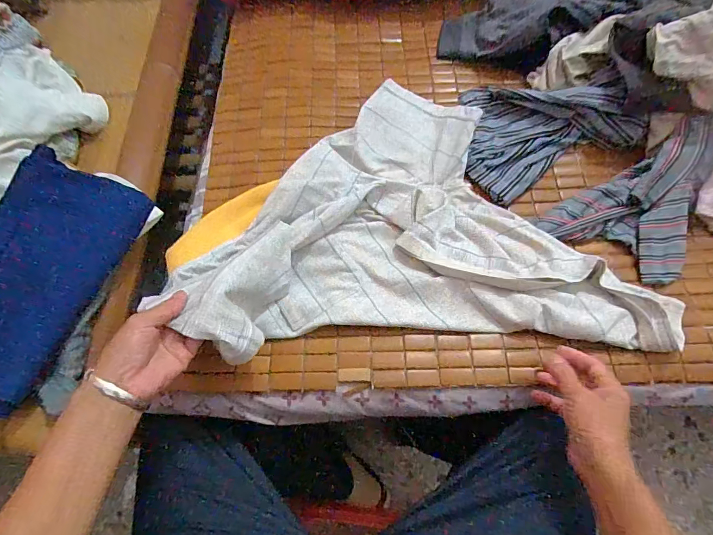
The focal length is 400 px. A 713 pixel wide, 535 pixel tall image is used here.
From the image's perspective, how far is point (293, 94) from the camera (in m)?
0.689

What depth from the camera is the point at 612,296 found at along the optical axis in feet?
1.639

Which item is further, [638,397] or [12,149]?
[12,149]

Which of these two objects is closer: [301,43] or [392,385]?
[392,385]

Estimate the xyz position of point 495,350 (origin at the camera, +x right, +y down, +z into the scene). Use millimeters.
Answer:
(169, 101, 486)

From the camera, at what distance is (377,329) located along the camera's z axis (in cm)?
49.8

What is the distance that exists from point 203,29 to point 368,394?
3.446 feet

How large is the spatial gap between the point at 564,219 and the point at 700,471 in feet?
2.168

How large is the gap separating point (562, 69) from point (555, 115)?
0.070m

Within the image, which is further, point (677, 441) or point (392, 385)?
point (677, 441)

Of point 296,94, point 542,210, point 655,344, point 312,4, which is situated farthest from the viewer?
point 312,4

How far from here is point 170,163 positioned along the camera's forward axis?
0.946 m

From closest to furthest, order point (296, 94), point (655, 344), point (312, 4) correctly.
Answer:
1. point (655, 344)
2. point (296, 94)
3. point (312, 4)

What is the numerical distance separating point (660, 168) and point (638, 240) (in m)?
0.100

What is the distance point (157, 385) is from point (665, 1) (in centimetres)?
82.9

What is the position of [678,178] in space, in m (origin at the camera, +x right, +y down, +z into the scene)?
(0.430, -0.119, 0.534)

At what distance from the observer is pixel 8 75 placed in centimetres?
65.4

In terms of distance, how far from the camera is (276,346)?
0.491m

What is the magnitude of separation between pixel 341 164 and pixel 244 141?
16.8 cm

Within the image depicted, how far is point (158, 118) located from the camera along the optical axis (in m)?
0.674

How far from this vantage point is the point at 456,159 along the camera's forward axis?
58.8 cm

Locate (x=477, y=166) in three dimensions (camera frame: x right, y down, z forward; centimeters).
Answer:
(17.9, -14.8, 58.7)

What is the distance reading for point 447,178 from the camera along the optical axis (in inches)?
23.03
